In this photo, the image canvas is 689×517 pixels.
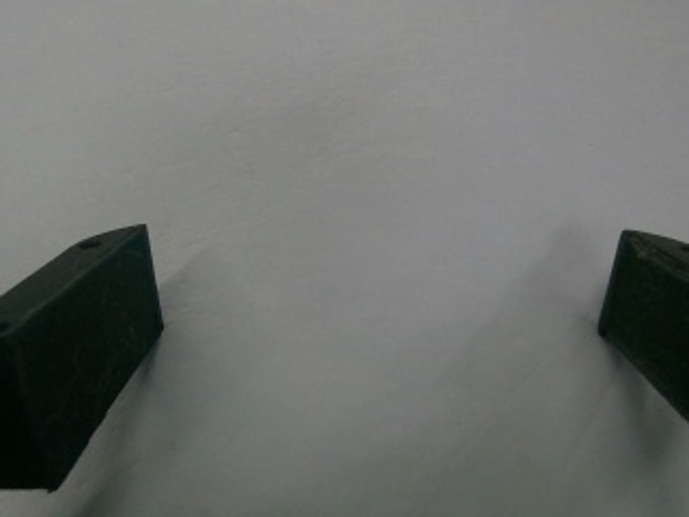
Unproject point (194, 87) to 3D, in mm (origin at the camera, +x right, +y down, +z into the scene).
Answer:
(-40, -46, 125)

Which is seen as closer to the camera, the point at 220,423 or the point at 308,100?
the point at 220,423

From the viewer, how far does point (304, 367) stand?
9.5 cm

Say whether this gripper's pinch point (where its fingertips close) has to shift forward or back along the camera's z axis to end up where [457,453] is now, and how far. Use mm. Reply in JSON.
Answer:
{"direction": "back", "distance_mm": 23}

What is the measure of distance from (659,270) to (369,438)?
0.06 meters

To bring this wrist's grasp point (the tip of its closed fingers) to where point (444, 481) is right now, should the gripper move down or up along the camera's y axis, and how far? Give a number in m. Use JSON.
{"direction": "down", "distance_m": 0.040}

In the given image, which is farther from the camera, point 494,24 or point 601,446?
point 494,24

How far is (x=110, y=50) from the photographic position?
0.13 m

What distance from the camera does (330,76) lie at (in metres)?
0.13

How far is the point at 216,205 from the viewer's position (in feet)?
0.36

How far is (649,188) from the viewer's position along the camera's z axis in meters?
0.11

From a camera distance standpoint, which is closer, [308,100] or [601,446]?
[601,446]

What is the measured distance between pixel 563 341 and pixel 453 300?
2.4 centimetres

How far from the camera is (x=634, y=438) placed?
9.0 cm

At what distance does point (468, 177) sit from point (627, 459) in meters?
0.07

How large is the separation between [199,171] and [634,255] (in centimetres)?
9.4

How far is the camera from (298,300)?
101 mm

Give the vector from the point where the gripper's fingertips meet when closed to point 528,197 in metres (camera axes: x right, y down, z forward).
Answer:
(0.033, -0.017, 0.001)

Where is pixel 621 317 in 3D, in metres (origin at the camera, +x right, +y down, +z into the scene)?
(0.050, 0.011, 0.083)

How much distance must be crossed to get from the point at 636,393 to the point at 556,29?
0.339 ft

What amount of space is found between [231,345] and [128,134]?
2.45 inches

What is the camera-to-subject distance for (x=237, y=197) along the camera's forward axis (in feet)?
0.37

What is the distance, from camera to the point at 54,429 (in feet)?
0.20

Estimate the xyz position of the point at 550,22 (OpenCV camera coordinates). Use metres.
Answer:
(0.061, -0.070, 0.136)

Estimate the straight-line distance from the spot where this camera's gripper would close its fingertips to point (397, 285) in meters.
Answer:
0.009
